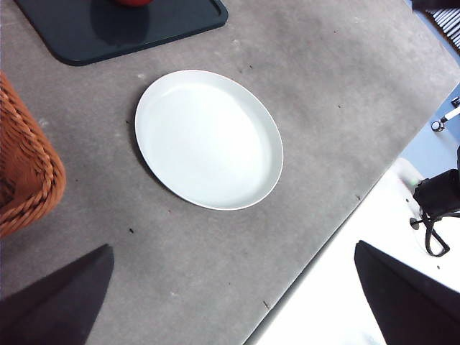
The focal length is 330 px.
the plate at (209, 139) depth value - 39.9 cm
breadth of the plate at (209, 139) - 18.8 cm
